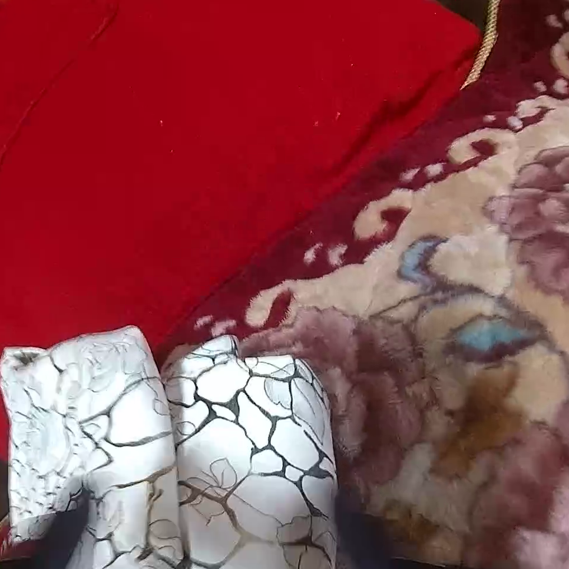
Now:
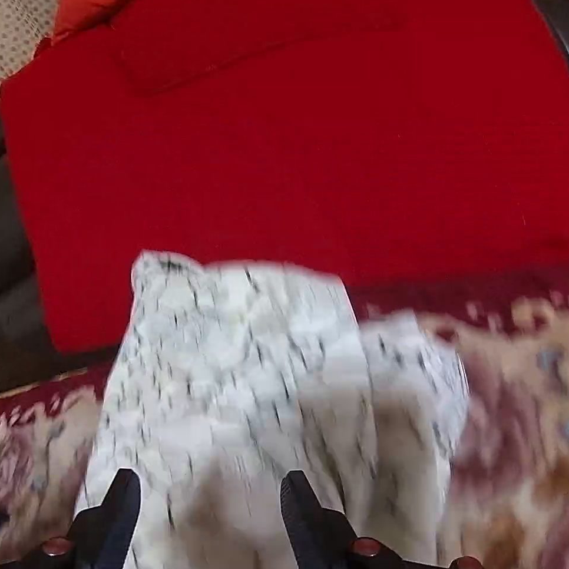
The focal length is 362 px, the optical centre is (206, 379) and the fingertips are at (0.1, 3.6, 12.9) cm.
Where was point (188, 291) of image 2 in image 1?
[24, 392]
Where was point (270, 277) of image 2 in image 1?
[67, 355]
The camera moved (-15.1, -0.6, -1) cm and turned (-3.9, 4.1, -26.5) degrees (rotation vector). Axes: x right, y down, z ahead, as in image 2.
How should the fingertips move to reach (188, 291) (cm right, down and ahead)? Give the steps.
Same point in image 1: (24, 392)
Lens distortion: too large to triangulate
Estimated depth ≈ 27.9 cm
Right of the camera = (x − centre x) × depth ÷ focal length = (188 − 206) × 27.9 ÷ 362 = -1.4 cm
Down from the camera = (y − centre y) × depth ÷ focal length = (291 − 379) × 27.9 ÷ 362 = -6.8 cm
Offset = (right, down, depth) − fingertips = (-1.4, -6.8, 27.9) − (0.1, 3.6, 12.9) = (-1.5, -10.4, 15.0) cm
Between the fingers? no
